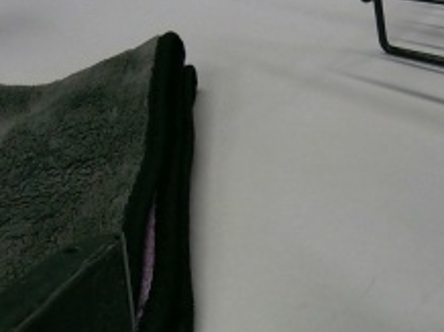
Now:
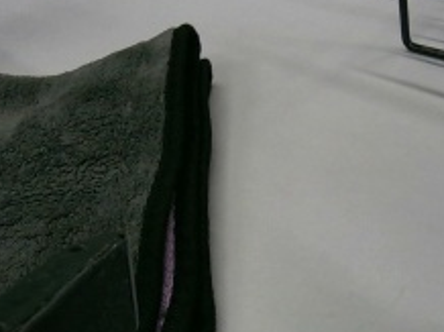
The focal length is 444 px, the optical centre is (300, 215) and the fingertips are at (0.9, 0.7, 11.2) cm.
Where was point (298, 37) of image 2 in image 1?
[281, 43]
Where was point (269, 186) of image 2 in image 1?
[249, 185]
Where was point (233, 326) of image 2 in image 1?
[211, 318]
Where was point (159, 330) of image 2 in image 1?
[137, 322]
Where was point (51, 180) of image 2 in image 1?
[39, 183]
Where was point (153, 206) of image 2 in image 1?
[134, 205]
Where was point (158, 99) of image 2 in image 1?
[141, 103]
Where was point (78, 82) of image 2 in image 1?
[67, 89]
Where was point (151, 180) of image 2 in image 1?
[133, 180]
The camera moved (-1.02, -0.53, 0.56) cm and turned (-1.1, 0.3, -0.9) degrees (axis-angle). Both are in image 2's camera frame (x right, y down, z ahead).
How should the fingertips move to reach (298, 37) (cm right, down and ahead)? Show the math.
In image 1: (281, 43)
Lens distortion: small
With the camera's turn undone = (281, 43) rotated by (1.1, -0.3, 0.9) degrees = (281, 33)
Disparity in x = 281 - 298 = -17 px
Pixels from centre = 281 - 300 = -19 px
Depth = (focal length × move right - pixels from centre × move ahead) / disparity = (444 × (-1.02) - (-19) × 0.56) / (-17) = (-452.88 - (-10.64)) / (-17) = -442.24 / (-17) = 26.0 cm
Right of the camera = (x - centre x) × depth / focal length = (298 - 300) × 26.0 / 444 = -0.1 cm
Down from the camera = (y - centre y) × depth / focal length = (37 - 215) × 26.0 / 444 = -10.4 cm
From the fingertips = (right, down, depth) - fingertips = (-0.1, -10.4, 26.0) - (0.9, 0.7, 11.2) = (-1.0, -11.1, 14.8) cm
Would closing now pinch that exact spot? no
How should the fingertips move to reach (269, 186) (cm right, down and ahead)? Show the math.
In image 1: (249, 185)
Lens distortion: small
With the camera's turn undone = (249, 185) rotated by (1.1, -0.3, 0.9) degrees = (247, 176)
Disparity in x = 247 - 269 = -22 px
Pixels from centre = 247 - 300 = -53 px
Depth = (focal length × move right - pixels from centre × move ahead) / disparity = (444 × (-1.02) - (-53) × 0.56) / (-22) = (-452.88 - (-29.68)) / (-22) = -423.2 / (-22) = 19.2 cm
Right of the camera = (x - centre x) × depth / focal length = (269 - 300) × 19.2 / 444 = -1.3 cm
Down from the camera = (y - centre y) × depth / focal length = (186 - 215) × 19.2 / 444 = -1.3 cm
From the fingertips = (right, down, depth) - fingertips = (-1.3, -1.3, 19.2) - (0.9, 0.7, 11.2) = (-2.2, -2.0, 8.0) cm
Would closing now pinch that exact spot? no
